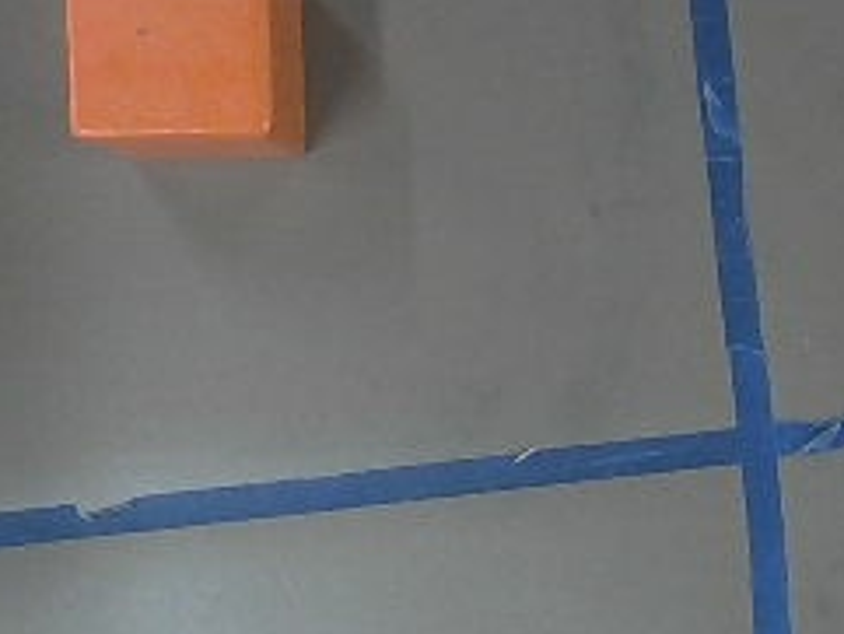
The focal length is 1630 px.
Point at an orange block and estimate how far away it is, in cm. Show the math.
Location: (183, 12)
Endpoints: (71, 42), (302, 42)
Span in pixels = 302 − 71 = 231 px
True span ≈ 5.7 cm
Distance from the camera = focal length × true span ÷ span in pixels = 1630 × 5.7 ÷ 231 = 40.2 cm
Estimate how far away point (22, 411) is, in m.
0.45
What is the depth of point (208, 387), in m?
0.45
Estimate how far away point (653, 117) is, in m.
0.44
